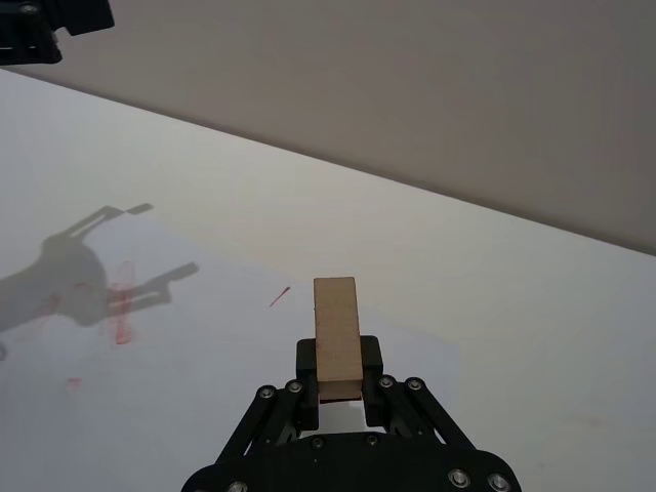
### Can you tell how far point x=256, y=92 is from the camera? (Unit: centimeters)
43.1 centimeters

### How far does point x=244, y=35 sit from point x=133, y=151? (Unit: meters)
0.158 meters

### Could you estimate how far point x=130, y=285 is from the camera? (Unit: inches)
11.0 inches

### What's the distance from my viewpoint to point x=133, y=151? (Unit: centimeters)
38.0 centimeters

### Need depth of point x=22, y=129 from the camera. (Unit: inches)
14.8 inches

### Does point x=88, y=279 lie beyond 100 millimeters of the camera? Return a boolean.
True

